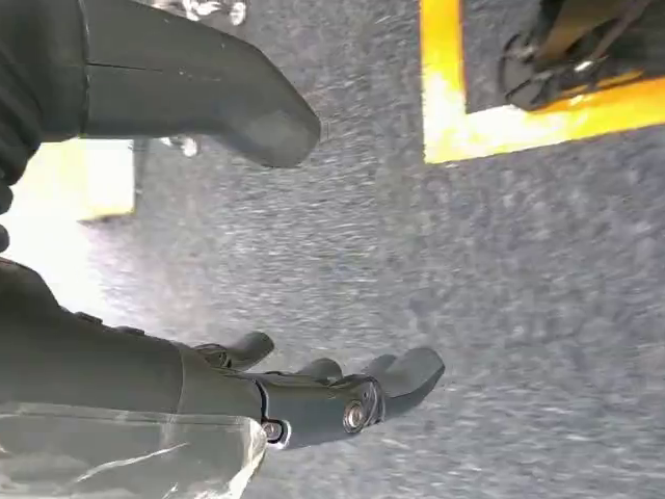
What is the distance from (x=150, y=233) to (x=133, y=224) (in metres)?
0.12

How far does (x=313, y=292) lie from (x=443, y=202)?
0.31 metres

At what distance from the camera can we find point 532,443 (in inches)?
22.97

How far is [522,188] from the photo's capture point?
23.32 inches

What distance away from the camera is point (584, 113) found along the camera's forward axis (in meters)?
0.54

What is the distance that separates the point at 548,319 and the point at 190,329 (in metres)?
0.87

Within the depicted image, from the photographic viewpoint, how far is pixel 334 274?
2.673ft

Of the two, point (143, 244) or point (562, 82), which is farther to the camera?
point (143, 244)

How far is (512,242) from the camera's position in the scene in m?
0.60

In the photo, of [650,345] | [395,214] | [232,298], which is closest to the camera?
[650,345]

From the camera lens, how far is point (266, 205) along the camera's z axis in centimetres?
94.3

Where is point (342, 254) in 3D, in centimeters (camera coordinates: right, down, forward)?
(1.7, 0.8, 80.2)

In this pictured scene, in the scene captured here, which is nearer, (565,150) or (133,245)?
(565,150)

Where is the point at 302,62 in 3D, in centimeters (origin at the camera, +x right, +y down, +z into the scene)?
(-5.7, -35.8, 86.2)

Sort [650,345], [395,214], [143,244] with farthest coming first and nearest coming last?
1. [143,244]
2. [395,214]
3. [650,345]

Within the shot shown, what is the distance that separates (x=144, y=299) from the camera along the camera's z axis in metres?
1.33

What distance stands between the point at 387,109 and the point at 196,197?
593 millimetres

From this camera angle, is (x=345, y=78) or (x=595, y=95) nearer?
(x=595, y=95)

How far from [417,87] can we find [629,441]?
541mm

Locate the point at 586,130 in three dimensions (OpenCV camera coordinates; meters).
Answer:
(0.301, -0.141, 0.539)

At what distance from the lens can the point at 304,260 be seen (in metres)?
0.87

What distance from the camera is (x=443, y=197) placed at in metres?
0.67

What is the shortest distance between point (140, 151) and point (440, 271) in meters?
1.04
